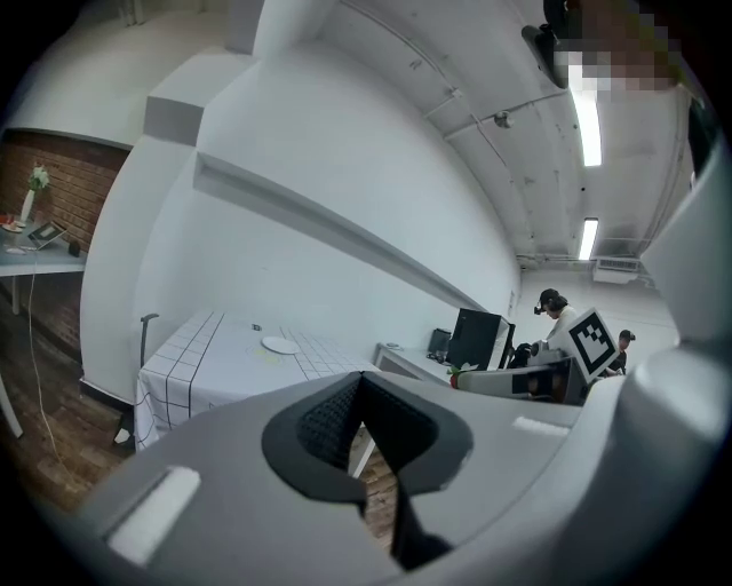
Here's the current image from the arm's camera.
Q1. Distance to the point at column 342, row 282 exceeds distance to the plate seen at column 278, row 343 by how much?
(A) 0.26 metres (B) 0.52 metres
A1. B

Q2. Distance to the point at column 448, row 218 exceeds distance to the point at column 251, row 169 by how much?
(A) 0.91 metres (B) 1.93 metres (C) 0.43 metres (D) 4.10 metres
A2. A

Q3. Distance to the point at column 420, row 331 exceeds distance to the point at column 421, row 224 by how much?
(A) 0.54 metres (B) 0.33 metres (C) 0.89 metres (D) 0.20 metres
A3. B

Q4. Distance to the point at column 500, row 256 exceeds distance to the point at column 343, row 305 by how much?
(A) 1.41 metres (B) 1.98 metres (C) 1.01 metres
A4. A

